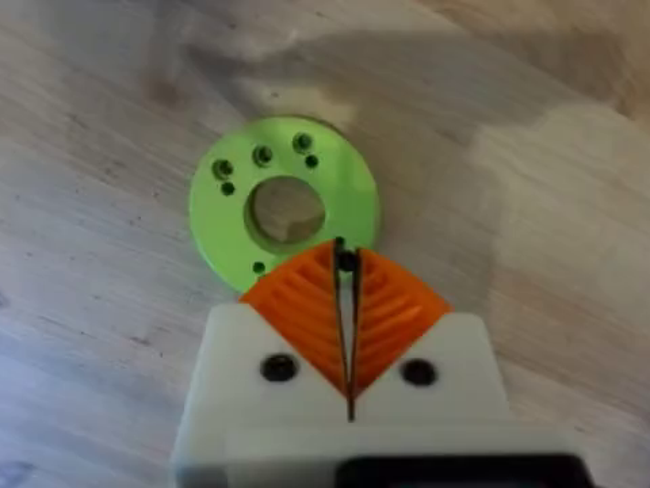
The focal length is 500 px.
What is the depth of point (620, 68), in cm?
23.3
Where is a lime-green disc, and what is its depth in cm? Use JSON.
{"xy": [283, 147], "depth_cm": 21.9}
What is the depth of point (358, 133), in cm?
23.8
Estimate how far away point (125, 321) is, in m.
0.261
